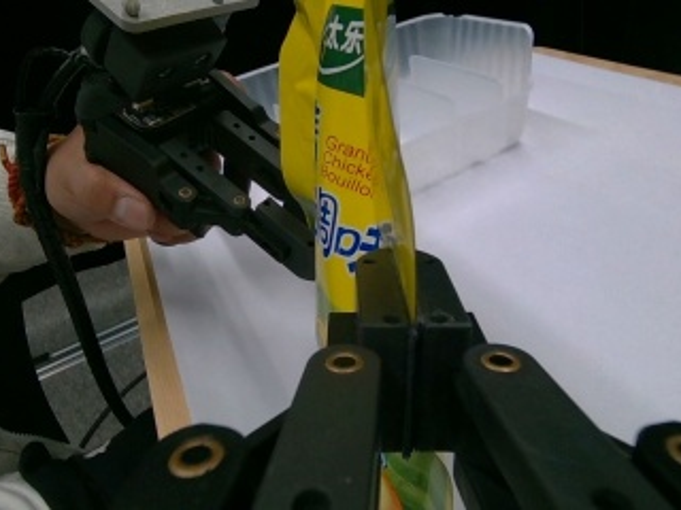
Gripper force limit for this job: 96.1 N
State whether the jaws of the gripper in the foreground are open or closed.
closed on the package

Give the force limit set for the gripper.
96.1 N

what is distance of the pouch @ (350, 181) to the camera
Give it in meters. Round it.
0.12m.

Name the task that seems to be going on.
handling a seasoning packet with grippers

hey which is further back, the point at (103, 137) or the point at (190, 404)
The point at (190, 404).

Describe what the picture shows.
A black gripper holds a yellow bag of granulated chicken bouillon above a white tabletop, with a hand holding another black gripper device and a clear plastic bin behind it.

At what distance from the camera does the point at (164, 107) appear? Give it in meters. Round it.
0.21m.

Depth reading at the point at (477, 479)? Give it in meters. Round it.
0.07m.

